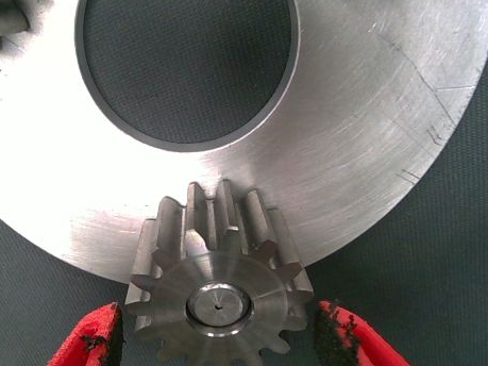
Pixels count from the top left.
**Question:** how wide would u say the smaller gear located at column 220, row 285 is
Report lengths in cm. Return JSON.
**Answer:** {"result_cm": 3.9}

